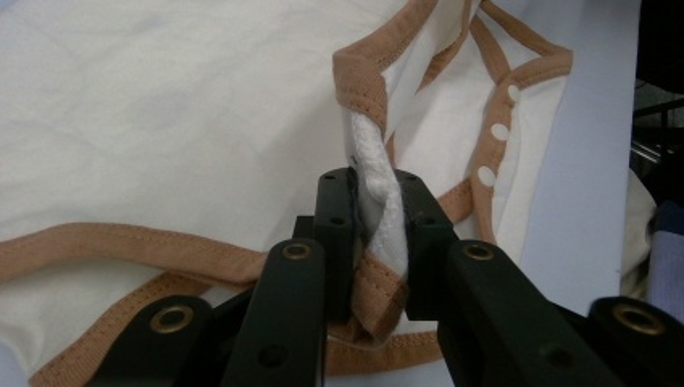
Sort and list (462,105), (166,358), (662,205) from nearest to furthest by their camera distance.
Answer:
(166,358), (462,105), (662,205)

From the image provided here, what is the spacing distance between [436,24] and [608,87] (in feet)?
0.392

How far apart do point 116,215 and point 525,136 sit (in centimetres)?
17.4

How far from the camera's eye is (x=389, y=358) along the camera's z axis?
111 millimetres

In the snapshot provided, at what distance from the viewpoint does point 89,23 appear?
150 millimetres

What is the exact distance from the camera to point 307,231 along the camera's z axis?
0.284ft

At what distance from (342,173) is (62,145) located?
10.4 centimetres

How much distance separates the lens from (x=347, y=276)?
0.255 ft

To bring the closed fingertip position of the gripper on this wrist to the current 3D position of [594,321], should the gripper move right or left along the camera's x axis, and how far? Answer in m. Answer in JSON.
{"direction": "right", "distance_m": 0.032}

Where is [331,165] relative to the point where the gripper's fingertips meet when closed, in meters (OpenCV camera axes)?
(-0.014, -0.013, 0.029)

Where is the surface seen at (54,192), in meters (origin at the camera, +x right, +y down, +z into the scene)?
(-0.097, 0.000, 0.117)

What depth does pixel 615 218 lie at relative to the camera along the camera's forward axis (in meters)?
0.155

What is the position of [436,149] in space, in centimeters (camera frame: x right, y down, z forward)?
(4.1, -2.0, 15.3)

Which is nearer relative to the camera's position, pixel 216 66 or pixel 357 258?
pixel 357 258

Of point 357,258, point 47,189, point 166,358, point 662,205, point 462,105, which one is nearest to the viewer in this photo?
point 166,358

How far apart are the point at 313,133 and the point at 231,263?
62 millimetres

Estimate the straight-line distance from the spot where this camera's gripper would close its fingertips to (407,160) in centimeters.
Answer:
4.3

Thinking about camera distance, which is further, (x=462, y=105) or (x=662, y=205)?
(x=662, y=205)

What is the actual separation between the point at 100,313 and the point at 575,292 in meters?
0.166

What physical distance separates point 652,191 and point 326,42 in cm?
34.5

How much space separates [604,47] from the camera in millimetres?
212

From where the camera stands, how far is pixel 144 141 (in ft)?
0.428

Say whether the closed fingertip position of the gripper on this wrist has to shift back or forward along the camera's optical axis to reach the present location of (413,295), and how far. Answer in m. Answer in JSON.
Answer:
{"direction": "back", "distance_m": 0.033}

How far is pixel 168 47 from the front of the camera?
0.152 meters

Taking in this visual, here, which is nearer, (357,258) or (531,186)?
(357,258)

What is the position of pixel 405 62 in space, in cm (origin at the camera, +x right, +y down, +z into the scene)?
(2.4, -4.9, 12.9)

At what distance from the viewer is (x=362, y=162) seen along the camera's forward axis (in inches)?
3.82
